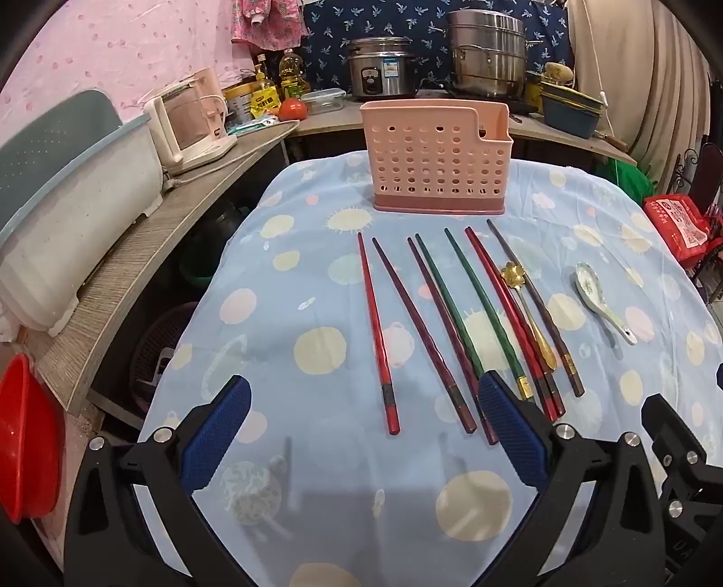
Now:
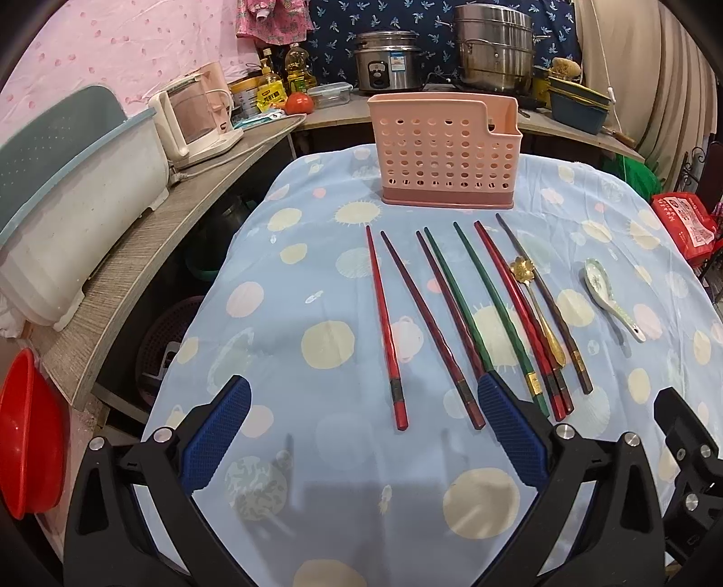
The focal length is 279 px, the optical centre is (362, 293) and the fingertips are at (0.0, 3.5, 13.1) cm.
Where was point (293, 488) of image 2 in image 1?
[291, 490]
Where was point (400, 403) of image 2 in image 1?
[391, 408]
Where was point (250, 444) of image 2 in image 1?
[245, 449]
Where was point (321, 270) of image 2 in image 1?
[313, 276]
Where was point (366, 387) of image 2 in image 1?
[358, 392]
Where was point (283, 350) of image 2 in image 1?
[276, 356]
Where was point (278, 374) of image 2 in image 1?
[272, 379]
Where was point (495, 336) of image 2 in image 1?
[486, 341]
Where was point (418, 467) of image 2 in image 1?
[411, 471]
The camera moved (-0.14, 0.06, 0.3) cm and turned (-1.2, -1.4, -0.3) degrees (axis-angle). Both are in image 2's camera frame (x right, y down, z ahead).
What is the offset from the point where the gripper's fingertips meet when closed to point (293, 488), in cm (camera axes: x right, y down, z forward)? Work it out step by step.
Match in image 1: (291, 490)
Lens distortion: too large to triangulate
Estimated depth ≈ 15.6 cm
Right of the camera ≈ -4.8 cm
Down from the camera ≈ 13.7 cm
Offset = (right, down, depth) - fingertips = (-4.8, 13.7, 15.6) - (0.0, 3.5, 13.1) = (-4.8, 10.2, 2.5) cm
Between the fingers? no
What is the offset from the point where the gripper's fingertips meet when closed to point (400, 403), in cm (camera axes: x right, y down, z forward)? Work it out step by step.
Match in image 1: (391, 408)
Lens distortion: small
Without the rotation = (391, 408) rotated by (1.2, 1.4, 0.3) degrees = (397, 402)
Parallax in x = 397 - 400 = -3 px, too small to triangulate
Estimated depth ≈ 18.9 cm
Right of the camera ≈ 2.7 cm
Down from the camera ≈ 8.0 cm
Offset = (right, down, depth) - fingertips = (2.7, 8.0, 18.9) - (0.0, 3.5, 13.1) = (2.7, 4.5, 5.8) cm
Between the fingers? no
